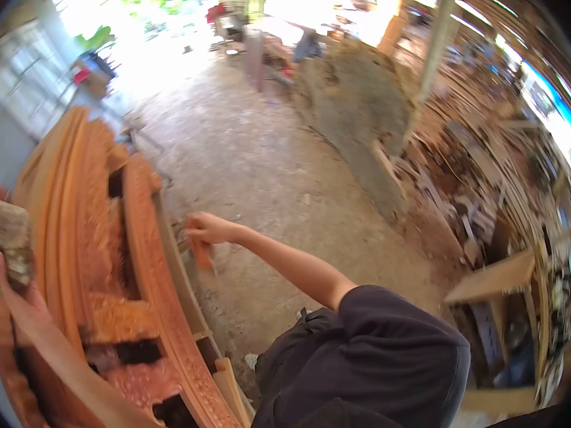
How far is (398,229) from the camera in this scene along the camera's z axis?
5.881 ft

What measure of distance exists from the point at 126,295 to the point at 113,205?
525mm

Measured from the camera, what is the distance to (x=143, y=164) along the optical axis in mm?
1221

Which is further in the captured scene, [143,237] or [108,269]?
[143,237]

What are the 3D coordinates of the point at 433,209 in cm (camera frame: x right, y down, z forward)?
(156.6, -5.3, 193.7)

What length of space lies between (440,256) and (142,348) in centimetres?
246.6

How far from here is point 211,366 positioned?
2.861 ft

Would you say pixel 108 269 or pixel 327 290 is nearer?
pixel 327 290

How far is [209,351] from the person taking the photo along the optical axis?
0.978 meters

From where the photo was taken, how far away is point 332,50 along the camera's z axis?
53.68 inches

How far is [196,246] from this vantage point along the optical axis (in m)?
0.511

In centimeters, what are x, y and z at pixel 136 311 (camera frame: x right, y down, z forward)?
(-53.7, 35.3, 60.0)

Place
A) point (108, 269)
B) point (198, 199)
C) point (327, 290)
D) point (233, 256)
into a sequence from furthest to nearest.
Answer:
point (198, 199)
point (233, 256)
point (108, 269)
point (327, 290)

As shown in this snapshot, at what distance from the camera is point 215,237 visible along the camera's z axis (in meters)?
0.470

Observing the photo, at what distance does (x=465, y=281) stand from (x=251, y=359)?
2.053 meters

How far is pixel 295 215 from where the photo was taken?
6.204 ft

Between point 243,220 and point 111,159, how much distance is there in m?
1.207

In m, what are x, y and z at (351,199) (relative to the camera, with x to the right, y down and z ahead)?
(0.607, -0.134, 1.955)

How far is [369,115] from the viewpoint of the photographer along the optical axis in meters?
1.383

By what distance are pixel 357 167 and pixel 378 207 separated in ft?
1.329

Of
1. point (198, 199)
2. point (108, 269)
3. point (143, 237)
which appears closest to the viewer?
point (108, 269)

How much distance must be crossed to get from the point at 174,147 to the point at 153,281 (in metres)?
2.115
